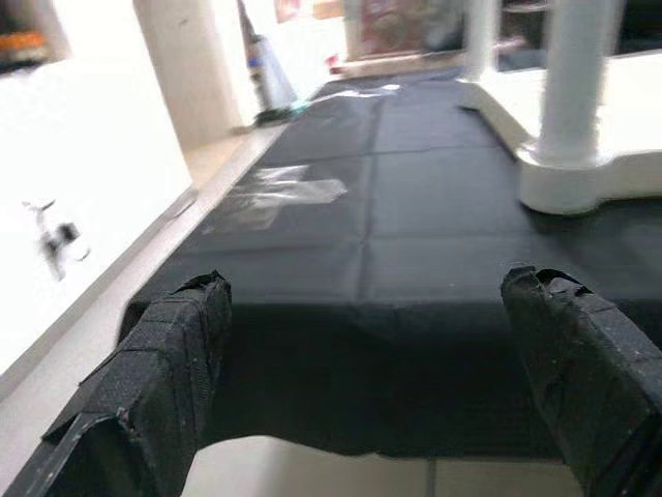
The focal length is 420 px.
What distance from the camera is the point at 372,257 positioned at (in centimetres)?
27.0

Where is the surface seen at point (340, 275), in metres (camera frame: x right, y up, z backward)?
(0.006, -0.020, -0.255)

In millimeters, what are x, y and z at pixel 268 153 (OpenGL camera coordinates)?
(-75, 107, -505)

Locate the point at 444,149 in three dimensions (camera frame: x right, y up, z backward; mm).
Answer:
(116, 96, -433)

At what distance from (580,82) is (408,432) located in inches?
9.09

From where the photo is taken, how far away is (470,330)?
8.72 inches

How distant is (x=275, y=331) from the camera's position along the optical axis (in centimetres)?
24.0

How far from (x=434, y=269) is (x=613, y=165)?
0.147 meters

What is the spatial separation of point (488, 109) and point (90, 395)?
0.507m

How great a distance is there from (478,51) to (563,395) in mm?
563

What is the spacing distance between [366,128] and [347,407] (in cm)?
38.3

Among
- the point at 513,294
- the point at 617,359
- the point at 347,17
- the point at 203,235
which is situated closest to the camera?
the point at 617,359

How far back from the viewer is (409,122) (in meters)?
0.544

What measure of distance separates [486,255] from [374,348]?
89mm

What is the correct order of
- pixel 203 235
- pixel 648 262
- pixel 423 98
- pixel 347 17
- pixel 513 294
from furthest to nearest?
pixel 347 17 > pixel 423 98 > pixel 203 235 > pixel 648 262 > pixel 513 294

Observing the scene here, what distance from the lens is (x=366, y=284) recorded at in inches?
9.63

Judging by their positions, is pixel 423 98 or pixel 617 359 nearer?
pixel 617 359

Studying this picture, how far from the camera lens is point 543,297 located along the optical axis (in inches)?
3.32

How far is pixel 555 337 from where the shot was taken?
8.0 centimetres

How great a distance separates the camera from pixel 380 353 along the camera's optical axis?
0.232 meters

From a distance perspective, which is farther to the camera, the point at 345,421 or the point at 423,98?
the point at 423,98

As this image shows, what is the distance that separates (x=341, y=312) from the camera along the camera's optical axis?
0.232 m

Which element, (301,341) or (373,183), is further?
(373,183)
